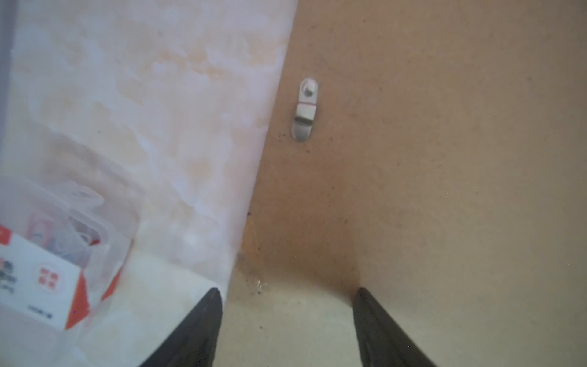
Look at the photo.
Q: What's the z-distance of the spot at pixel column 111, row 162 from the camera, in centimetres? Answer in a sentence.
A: From the viewpoint of this photo, the spot at pixel column 111, row 162 is 10.0 cm away.
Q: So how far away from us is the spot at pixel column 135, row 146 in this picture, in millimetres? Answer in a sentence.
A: The distance from the camera to the spot at pixel column 135, row 146 is 98 mm.
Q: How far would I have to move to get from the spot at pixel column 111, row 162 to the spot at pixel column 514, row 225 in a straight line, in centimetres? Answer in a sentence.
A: The actual distance between the spot at pixel column 111, row 162 and the spot at pixel column 514, row 225 is close to 18.4 cm.
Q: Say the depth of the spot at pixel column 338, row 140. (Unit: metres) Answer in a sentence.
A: The spot at pixel column 338, row 140 sits 0.086 m from the camera.
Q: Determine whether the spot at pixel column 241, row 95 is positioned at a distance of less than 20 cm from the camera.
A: Yes.
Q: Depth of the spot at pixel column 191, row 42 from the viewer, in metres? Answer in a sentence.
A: Seen from the camera, the spot at pixel column 191, row 42 lies at a depth of 0.087 m.
